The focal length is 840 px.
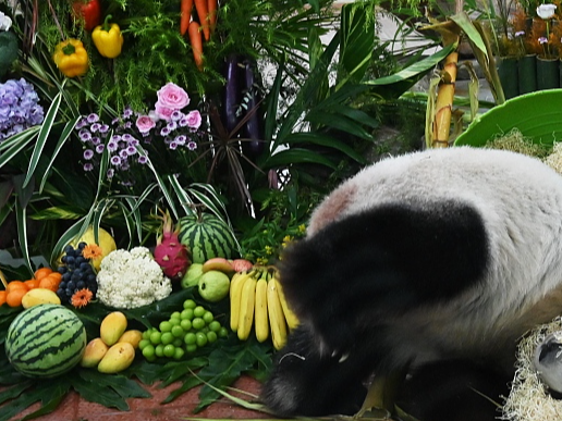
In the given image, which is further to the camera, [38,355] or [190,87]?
[190,87]

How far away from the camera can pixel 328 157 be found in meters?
3.16

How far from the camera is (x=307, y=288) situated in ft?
5.58

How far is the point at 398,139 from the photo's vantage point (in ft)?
10.1

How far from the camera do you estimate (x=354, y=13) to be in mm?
3187

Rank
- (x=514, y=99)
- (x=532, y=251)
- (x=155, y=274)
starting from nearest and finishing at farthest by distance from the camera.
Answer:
(x=532, y=251) < (x=514, y=99) < (x=155, y=274)

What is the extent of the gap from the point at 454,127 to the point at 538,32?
0.50m

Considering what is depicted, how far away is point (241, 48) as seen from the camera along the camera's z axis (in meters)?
3.14

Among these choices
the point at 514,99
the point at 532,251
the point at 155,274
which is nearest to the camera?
the point at 532,251

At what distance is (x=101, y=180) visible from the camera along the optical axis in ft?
10.1

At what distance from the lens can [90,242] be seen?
3.00 metres

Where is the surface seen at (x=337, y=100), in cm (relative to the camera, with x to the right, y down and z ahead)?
(21, -40, 308)

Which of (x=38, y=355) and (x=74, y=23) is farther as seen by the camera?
(x=74, y=23)

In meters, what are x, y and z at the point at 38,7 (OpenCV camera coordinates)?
(-0.85, -0.72, 3.05)

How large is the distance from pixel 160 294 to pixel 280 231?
455 mm

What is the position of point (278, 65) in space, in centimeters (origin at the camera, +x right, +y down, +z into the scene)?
(-1, -56, 326)

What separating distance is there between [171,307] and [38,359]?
1.52 ft

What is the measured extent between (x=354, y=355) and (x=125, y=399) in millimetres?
761

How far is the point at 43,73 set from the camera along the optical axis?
3.08 meters

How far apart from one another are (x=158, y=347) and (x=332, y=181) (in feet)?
3.03

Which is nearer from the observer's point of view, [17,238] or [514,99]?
[514,99]

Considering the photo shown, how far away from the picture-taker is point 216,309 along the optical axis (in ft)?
9.06

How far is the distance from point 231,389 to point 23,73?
144 cm
